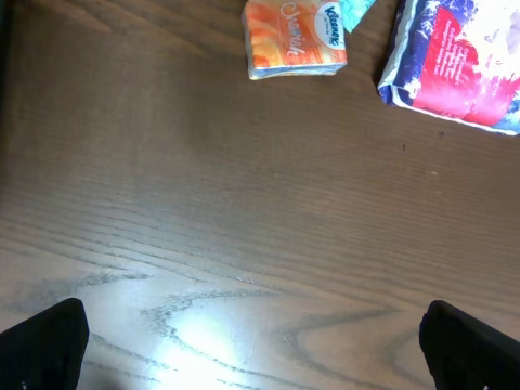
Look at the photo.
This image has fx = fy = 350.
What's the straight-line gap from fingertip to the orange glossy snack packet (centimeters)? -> The orange glossy snack packet is 22.6 cm away.
